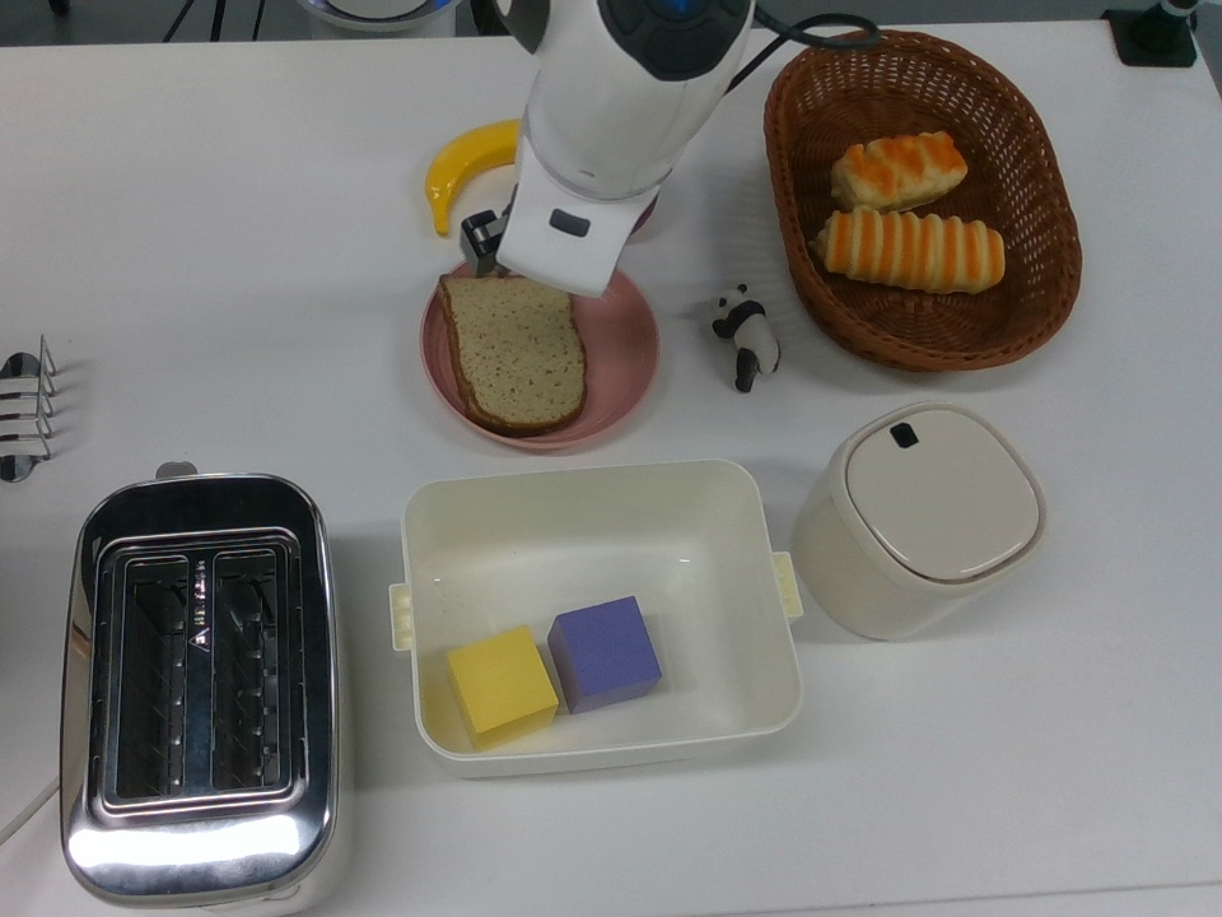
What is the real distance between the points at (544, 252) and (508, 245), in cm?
2.0
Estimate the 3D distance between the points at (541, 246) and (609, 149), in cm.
8.3
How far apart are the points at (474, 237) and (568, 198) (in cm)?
12.3
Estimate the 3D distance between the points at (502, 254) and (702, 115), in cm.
14.1
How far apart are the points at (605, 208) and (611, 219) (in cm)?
0.7
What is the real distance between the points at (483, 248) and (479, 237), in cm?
0.8
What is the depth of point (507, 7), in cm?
55.1
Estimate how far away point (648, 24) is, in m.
0.476
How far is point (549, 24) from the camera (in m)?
0.530
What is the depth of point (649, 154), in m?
0.547
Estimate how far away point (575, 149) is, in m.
0.568
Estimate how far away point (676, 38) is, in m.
0.478
